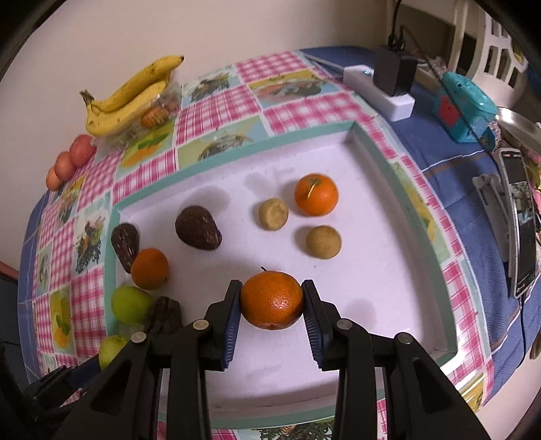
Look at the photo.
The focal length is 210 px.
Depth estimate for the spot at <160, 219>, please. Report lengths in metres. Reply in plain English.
In this image, the depth of the spot at <160, 219> is roughly 0.210 metres.

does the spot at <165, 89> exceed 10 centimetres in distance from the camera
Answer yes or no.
yes

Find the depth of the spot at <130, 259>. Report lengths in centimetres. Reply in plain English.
From the lens, the spot at <130, 259> is about 18.1 centimetres away.

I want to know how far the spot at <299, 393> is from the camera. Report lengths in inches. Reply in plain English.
The estimated depth of the spot at <299, 393> from the camera is 5.0 inches.

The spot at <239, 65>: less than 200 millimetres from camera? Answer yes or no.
no

